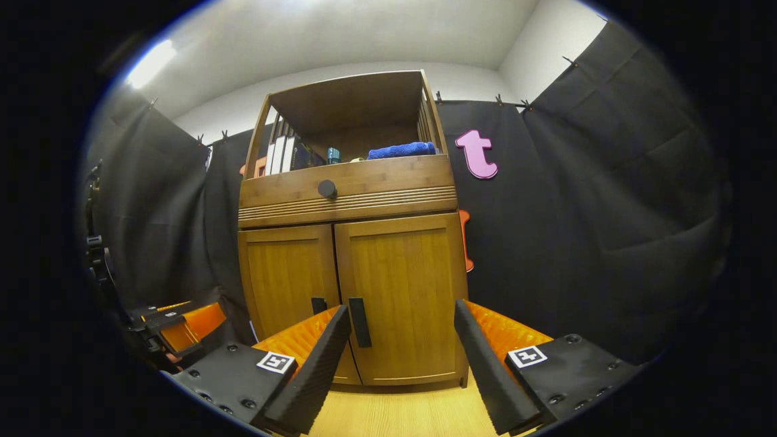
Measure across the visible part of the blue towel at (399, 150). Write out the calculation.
Real size ≈ 17.7 cm
Edge pixels: (368, 153), (433, 147)
Size in pixels = √((433 − 368)² + (153 − 147)²) = 65 px
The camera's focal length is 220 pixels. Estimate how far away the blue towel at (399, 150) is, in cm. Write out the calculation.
Depth = focal length × real size ÷ size in pixels = 220 × 17.7 ÷ 65 = 59.9 cm
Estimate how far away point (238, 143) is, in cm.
96.9
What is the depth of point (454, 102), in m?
1.125
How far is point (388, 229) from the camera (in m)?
0.471
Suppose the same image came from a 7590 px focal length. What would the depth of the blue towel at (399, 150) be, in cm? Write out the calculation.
Depth = focal length × real size ÷ size in pixels = 7590 × 17.7 ÷ 65 = 2066.8 cm
